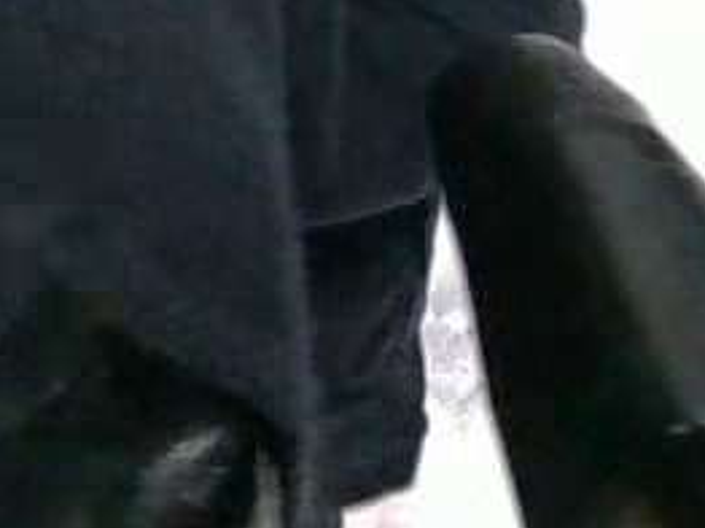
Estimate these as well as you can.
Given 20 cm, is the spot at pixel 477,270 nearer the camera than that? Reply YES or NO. YES.
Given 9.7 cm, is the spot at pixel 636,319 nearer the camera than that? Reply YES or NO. YES.
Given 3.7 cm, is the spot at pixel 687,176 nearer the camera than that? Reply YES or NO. NO.
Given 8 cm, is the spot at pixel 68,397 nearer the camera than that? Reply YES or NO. YES.
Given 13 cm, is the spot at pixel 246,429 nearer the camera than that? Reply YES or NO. YES.
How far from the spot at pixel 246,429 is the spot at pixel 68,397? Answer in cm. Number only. 1
